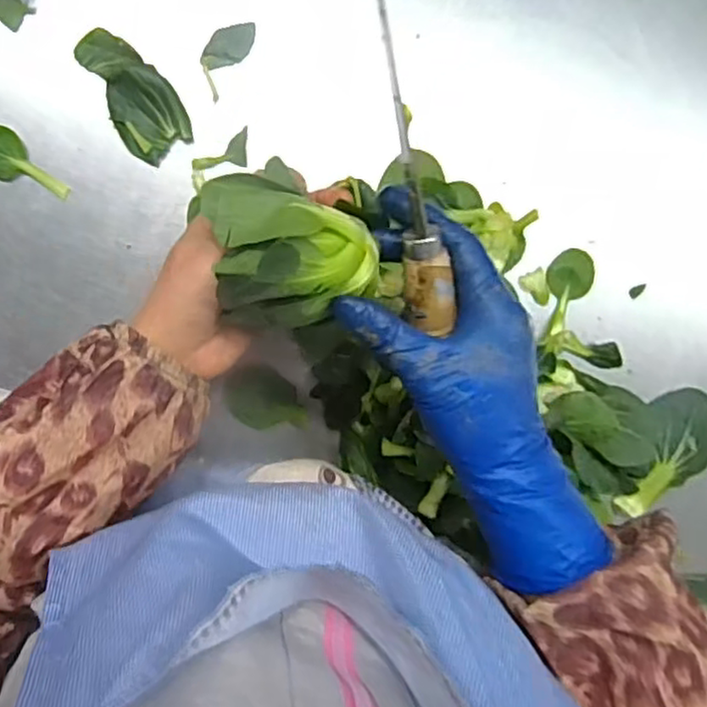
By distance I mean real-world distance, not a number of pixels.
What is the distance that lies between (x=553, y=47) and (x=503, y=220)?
4.56 inches

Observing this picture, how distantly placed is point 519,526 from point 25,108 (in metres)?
0.40

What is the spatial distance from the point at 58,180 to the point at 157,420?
0.701ft

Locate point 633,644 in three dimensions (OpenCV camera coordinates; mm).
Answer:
(112, 122, 321)

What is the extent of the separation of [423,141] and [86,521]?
1.050 ft

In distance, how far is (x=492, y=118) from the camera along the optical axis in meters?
0.46

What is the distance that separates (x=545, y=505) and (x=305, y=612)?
120mm

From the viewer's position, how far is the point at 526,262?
1.556ft

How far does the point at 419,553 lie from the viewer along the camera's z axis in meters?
0.30

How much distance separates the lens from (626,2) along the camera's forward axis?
0.47 meters

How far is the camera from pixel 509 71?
45.6cm

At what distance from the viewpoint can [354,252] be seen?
1.005 ft

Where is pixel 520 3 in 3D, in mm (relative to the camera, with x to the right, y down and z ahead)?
(101, -228, 454)

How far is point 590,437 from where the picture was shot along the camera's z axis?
464 millimetres

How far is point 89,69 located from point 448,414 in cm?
32.5

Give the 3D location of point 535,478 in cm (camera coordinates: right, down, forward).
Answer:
(7.8, 5.6, 33.5)

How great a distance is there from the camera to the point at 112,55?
16.36 inches

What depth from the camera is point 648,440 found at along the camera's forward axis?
0.49 metres
